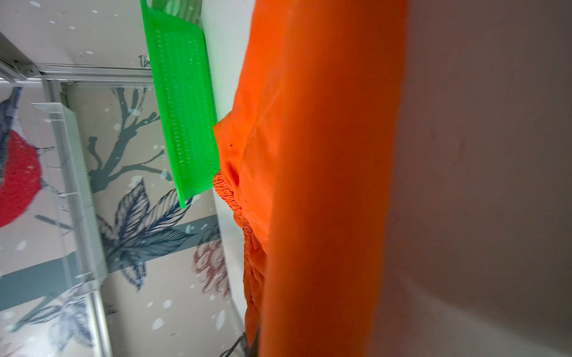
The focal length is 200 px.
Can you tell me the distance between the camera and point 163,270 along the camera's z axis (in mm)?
667

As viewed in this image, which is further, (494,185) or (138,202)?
(138,202)

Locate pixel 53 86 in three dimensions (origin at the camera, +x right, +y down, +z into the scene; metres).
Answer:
(-0.616, -0.222, 0.533)

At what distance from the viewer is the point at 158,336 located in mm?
658

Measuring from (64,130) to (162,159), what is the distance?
229 millimetres

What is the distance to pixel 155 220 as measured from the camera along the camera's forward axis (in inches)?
25.95

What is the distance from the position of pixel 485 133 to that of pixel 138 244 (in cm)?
81.1

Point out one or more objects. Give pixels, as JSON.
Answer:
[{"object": "green mesh basket", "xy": [182, 109]}]

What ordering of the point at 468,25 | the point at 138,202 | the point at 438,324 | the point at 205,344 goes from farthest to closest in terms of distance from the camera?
the point at 205,344 → the point at 138,202 → the point at 438,324 → the point at 468,25

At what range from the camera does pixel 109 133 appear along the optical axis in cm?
60.9

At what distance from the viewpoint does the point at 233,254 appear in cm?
53.7

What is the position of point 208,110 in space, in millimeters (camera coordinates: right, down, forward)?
(-156, -123, 407)

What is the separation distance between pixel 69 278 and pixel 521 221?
0.884 meters

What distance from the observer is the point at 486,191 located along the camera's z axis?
2.63 inches

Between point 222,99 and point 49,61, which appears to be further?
point 49,61

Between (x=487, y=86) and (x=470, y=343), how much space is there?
0.296 ft

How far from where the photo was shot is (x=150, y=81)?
63.9 cm

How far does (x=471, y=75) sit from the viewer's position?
2.55 inches
